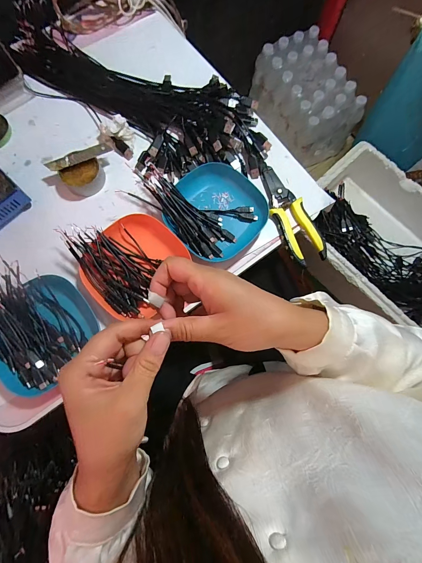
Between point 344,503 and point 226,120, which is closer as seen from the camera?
point 344,503

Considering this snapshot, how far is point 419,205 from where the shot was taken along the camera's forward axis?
64.0 cm

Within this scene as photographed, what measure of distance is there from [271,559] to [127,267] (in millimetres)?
336

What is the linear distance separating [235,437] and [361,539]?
123mm

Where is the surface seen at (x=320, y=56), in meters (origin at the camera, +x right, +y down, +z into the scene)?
(0.342, -0.706, 0.866)

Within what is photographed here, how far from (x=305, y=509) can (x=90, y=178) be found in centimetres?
46.3

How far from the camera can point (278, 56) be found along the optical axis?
852 mm

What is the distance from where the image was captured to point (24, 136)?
1.487 ft

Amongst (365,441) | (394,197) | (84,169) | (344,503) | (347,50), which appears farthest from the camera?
(347,50)

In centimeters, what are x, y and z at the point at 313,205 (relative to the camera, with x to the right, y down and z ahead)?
(16.6, -12.3, 44.5)

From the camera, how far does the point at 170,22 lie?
51.8cm

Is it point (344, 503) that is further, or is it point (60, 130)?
point (60, 130)

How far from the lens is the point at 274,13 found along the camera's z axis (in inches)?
32.38

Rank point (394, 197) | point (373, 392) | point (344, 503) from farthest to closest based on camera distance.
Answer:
point (394, 197) → point (373, 392) → point (344, 503)

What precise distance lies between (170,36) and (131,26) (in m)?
0.077

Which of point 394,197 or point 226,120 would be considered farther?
point 394,197

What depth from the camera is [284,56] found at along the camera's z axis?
2.805ft

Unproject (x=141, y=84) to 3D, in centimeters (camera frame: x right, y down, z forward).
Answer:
(-12.0, -34.1, 47.3)

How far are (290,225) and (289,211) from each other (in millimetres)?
23

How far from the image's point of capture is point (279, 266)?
18.62 inches

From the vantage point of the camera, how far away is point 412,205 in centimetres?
65.3

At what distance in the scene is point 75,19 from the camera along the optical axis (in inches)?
19.98

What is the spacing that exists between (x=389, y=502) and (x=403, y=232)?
71.8 cm
